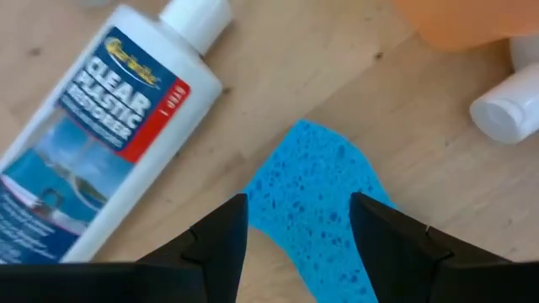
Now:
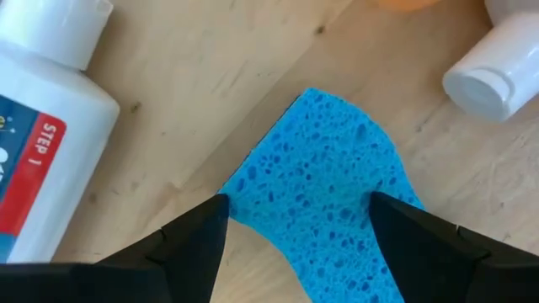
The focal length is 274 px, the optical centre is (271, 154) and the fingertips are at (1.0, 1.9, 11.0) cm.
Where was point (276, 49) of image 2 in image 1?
[342, 65]
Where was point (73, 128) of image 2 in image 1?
[194, 94]
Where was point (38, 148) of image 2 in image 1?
[168, 103]
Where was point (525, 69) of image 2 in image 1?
[538, 103]
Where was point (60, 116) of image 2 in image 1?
[188, 83]
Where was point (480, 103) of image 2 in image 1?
[499, 125]
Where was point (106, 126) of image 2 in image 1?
[212, 98]
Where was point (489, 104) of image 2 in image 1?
[506, 126]
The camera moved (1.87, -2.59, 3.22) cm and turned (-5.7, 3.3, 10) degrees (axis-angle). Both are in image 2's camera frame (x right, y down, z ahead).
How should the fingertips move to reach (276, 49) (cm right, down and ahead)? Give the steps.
In image 1: (342, 65)
Lens distortion: small
With the camera's turn undone = (342, 65) rotated by (5.7, -3.3, -10) degrees = (309, 25)
Shift in x = 309 − 276 = 33 px
Pixels from centre = 309 − 271 = 38 px
Depth = (focal length × move right − pixels from centre × move ahead) ÷ shift = (274 × 1.87 − 38 × 3.22) ÷ 33 = (512.38 − 122.36) ÷ 33 = 390.02 ÷ 33 = 11.8 cm
Right of the camera = (x − centre x) × depth ÷ focal length = (276 − 271) × 11.8 ÷ 274 = 0.2 cm
Down from the camera = (y − centre y) × depth ÷ focal length = (49 − 154) × 11.8 ÷ 274 = -4.5 cm
Offset = (right, down, depth) − fingertips = (0.2, -4.5, 11.8) − (1.0, 1.9, 11.0) = (-0.8, -6.4, 0.8) cm
Between the fingers? no
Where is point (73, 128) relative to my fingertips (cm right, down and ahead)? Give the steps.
In image 1: (194, 94)
Lens distortion: small
With the camera's turn undone = (194, 94) rotated by (5.7, -3.3, -10) degrees = (162, 80)
Shift in x = 162 − 73 = 89 px
Pixels from centre = 162 − 271 = -109 px
Depth = (focal length × move right − pixels from centre × move ahead) ÷ shift = (274 × 1.87 − (-109) × 3.22) ÷ 89 = (512.38 − (-350.98)) ÷ 89 = 863.36 ÷ 89 = 9.7 cm
Right of the camera = (x − centre x) × depth ÷ focal length = (73 − 271) × 9.7 ÷ 274 = -7.0 cm
Down from the camera = (y − centre y) × depth ÷ focal length = (128 − 154) × 9.7 ÷ 274 = -0.9 cm
Offset = (right, down, depth) − fingertips = (-7.0, -0.9, 9.7) − (1.0, 1.9, 11.0) = (-8.0, -2.8, -1.3) cm
Between the fingers? no
